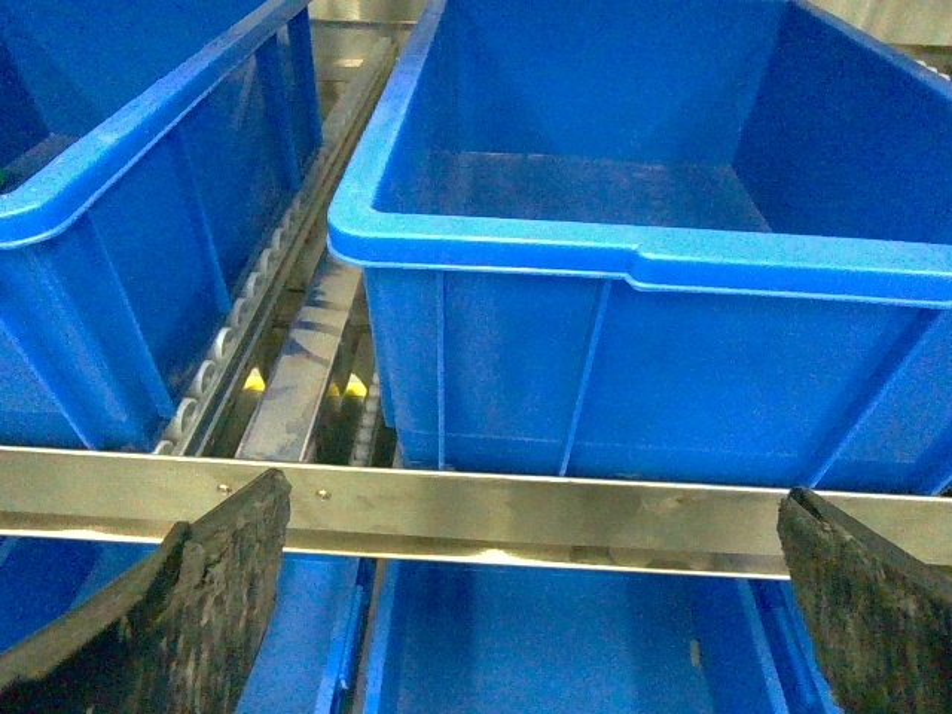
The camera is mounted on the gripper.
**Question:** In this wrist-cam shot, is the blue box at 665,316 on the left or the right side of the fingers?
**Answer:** Pretty sure it's right.

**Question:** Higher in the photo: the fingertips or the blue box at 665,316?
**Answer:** In the photo, the blue box at 665,316 appears higher than the fingertips.

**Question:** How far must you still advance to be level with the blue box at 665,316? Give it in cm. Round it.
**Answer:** About 14 cm, forward only.

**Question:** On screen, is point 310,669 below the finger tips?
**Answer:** Yes.

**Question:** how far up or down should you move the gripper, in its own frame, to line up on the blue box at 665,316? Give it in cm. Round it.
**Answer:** Shift 3 cm down.

